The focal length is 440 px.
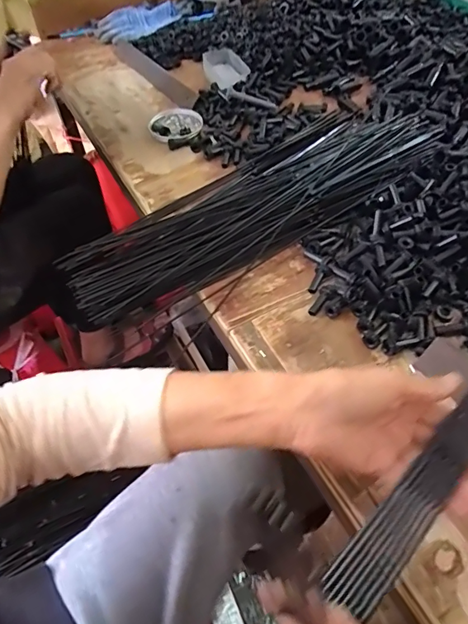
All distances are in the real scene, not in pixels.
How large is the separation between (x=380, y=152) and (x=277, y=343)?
1.072 ft

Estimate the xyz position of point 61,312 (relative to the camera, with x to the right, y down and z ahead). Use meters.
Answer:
(-0.490, -0.002, 1.260)

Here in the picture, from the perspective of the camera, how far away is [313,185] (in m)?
0.573

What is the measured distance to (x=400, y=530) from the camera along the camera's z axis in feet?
1.049

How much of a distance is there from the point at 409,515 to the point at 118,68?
93.3cm

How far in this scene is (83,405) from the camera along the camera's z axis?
1.090 ft

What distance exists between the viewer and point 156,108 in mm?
787

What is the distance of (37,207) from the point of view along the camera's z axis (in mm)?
826

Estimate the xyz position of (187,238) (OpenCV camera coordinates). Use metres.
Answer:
(-0.059, -0.094, 0.554)

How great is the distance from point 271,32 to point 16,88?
0.503 meters

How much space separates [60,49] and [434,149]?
0.822 metres

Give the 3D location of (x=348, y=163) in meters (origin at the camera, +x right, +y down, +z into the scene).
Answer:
(0.157, -0.205, 0.599)

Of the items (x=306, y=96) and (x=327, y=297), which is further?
(x=306, y=96)

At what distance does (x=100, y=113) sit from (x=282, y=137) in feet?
1.077

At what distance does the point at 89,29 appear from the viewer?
0.961 m

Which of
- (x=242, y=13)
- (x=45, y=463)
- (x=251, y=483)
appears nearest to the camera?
(x=45, y=463)

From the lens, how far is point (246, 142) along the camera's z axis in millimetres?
695

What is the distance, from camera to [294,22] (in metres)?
0.859

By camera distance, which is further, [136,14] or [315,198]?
[136,14]

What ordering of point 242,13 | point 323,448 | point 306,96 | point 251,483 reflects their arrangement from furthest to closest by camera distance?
point 242,13 > point 306,96 > point 251,483 > point 323,448

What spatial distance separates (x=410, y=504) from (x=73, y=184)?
787mm

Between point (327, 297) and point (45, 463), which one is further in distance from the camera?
point (327, 297)

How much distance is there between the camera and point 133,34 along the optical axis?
957 mm
